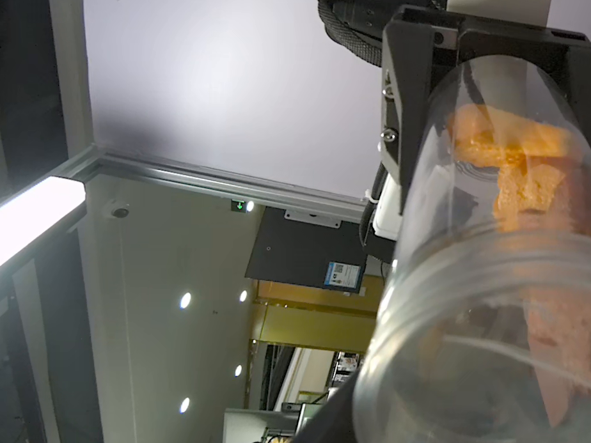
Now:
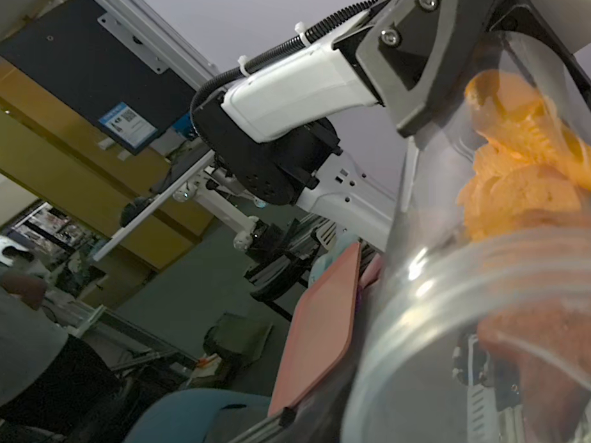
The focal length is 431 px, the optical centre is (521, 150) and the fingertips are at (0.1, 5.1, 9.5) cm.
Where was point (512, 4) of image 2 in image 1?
[460, 33]
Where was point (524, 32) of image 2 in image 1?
[481, 55]
